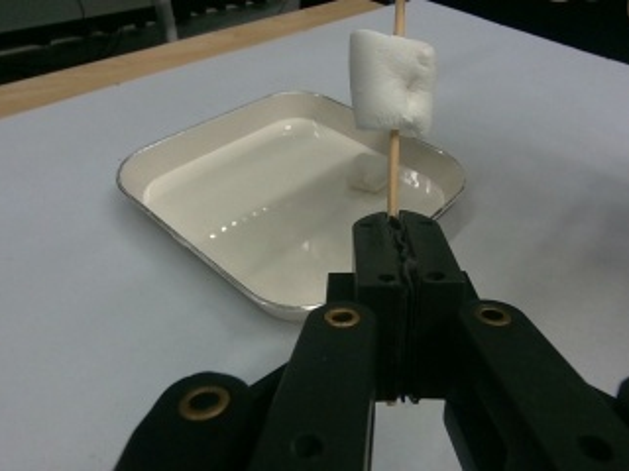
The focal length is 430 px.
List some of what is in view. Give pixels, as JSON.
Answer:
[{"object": "skewer", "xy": [392, 171]}, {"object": "marshmallow", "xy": [388, 81]}, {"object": "white tray", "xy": [232, 275]}]

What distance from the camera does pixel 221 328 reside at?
0.185 metres

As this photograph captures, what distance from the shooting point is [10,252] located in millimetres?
214

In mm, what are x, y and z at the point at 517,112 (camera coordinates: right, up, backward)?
(166, 100, -333)

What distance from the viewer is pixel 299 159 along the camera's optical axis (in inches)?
10.70

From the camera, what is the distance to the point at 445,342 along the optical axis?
7.7 centimetres

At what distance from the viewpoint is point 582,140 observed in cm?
30.8

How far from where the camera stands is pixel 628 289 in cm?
20.4

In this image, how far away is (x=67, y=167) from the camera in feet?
0.863

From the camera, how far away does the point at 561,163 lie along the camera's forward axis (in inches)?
11.15

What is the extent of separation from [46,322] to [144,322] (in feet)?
0.130

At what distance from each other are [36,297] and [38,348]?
28 millimetres

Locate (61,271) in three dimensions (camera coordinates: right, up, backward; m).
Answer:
(-0.116, -0.017, -0.206)

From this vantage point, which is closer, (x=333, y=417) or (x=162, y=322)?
(x=333, y=417)

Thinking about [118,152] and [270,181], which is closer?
[270,181]

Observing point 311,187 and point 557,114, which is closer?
point 311,187

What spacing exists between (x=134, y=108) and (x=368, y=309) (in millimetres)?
294

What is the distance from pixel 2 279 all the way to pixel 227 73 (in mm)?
231
